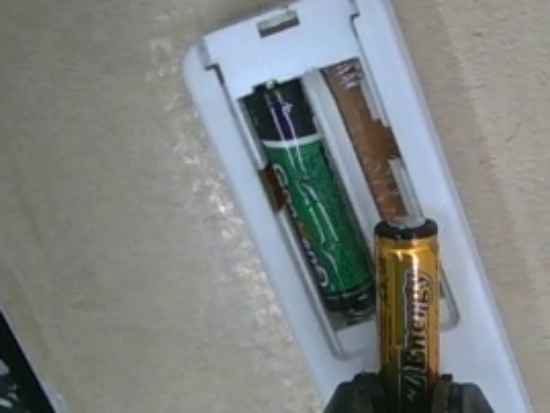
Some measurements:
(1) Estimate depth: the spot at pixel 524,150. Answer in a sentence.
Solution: That's 163 mm.
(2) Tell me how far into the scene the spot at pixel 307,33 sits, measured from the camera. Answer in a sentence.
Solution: That's 145 mm.
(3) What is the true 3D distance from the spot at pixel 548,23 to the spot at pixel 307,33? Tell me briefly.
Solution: Around 45 mm.
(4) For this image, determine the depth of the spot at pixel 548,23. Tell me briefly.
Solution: Close to 156 mm.
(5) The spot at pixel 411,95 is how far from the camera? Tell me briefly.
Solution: Maybe 143 mm.
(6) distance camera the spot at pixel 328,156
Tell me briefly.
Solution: Around 152 mm.
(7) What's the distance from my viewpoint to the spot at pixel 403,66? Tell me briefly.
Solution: 142 mm.
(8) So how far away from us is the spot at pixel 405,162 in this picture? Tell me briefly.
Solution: Roughly 146 mm from the viewpoint.
